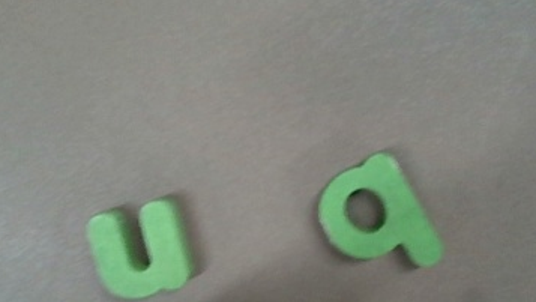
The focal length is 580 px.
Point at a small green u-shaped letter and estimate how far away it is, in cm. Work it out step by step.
Position in the image: (126, 277)
Endpoints: (95, 262), (185, 238)
Apparent size = sqrt((185 - 95)^2 + (262 - 238)^2) = 93 px
Real size: about 2.4 cm
Distance from the camera = focal length * real size / apparent size = 580 * 2.4 / 93 = 15.0 cm
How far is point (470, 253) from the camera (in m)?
0.158
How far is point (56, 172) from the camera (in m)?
0.155
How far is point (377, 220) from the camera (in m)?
0.157
